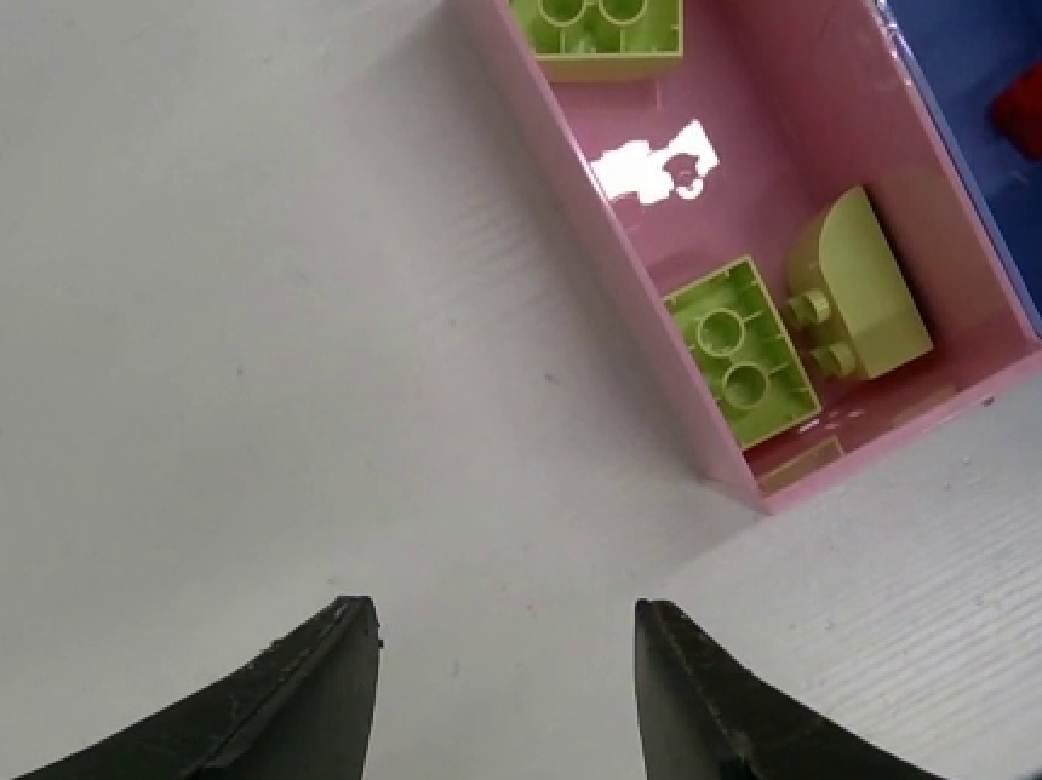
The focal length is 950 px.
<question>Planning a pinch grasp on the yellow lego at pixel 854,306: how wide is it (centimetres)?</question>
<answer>3</answer>
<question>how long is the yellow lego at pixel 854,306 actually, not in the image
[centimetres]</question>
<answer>4</answer>
